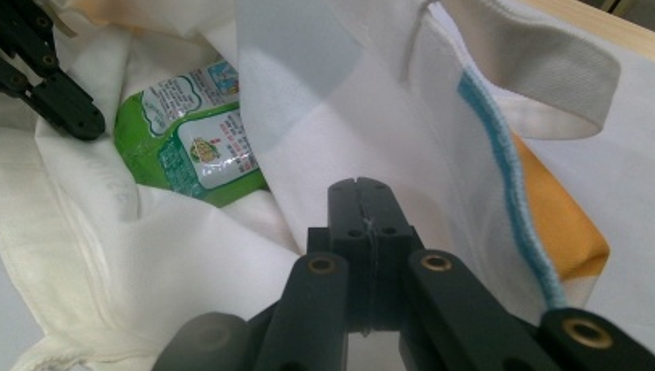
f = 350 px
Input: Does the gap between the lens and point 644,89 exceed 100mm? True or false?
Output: True.
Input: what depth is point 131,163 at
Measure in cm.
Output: Depth: 20.7cm.
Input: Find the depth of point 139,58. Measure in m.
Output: Around 0.247m.
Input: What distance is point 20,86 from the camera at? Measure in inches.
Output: Approximately 7.5in.
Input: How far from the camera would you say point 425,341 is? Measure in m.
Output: Depth: 0.067m.
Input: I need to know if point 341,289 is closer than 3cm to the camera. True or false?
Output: False.
